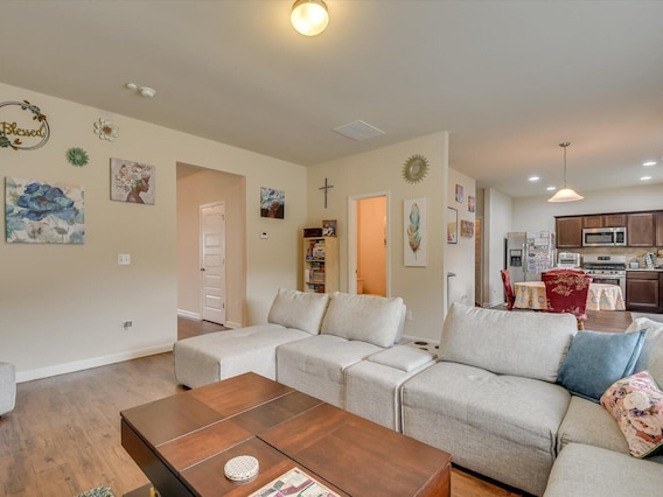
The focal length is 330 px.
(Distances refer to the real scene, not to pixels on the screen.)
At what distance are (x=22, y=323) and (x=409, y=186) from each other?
459 centimetres

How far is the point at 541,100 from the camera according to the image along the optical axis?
3.41 meters

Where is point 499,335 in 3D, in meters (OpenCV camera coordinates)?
(1.07, 0.56, 2.15)

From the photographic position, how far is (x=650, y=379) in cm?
152

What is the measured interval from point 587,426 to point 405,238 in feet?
11.0

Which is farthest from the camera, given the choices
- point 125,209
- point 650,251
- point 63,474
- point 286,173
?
point 650,251

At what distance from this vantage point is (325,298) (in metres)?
3.36

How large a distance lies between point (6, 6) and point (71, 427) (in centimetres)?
281

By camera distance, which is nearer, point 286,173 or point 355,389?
point 355,389

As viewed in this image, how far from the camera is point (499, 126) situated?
4.08 metres

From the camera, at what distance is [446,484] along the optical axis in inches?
47.4

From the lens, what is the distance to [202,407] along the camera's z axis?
1.64 m

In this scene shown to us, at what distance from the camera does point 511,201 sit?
9109mm

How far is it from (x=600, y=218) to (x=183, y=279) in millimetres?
9275

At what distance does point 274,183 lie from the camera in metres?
5.44

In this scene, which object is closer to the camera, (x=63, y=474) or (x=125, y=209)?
(x=63, y=474)

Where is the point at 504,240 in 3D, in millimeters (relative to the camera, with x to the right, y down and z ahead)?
(4479, -196, 8694)

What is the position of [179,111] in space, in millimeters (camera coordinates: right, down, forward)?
(-1678, -1508, 3617)

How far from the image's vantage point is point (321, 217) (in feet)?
18.8

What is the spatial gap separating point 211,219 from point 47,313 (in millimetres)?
3001

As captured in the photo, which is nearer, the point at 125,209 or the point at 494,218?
the point at 125,209

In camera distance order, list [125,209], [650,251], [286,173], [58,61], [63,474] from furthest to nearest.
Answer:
[650,251]
[286,173]
[125,209]
[58,61]
[63,474]

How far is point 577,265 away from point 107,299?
938 centimetres
